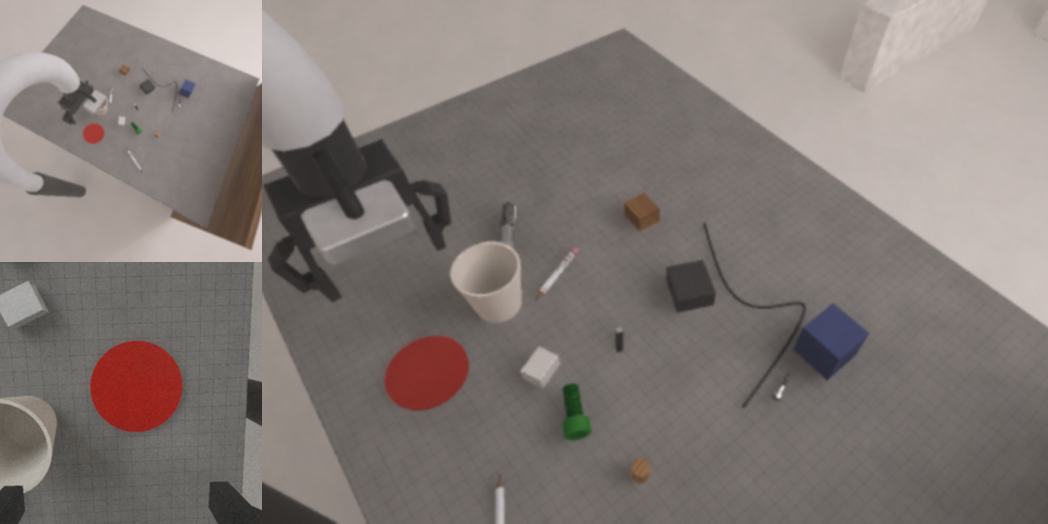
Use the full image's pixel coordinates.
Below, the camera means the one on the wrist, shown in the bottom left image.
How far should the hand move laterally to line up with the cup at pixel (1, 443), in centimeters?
11.8 centimeters to the left
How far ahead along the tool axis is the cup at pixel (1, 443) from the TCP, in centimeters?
About 13.1 centimeters
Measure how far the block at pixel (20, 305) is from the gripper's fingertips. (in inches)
About 7.7 inches
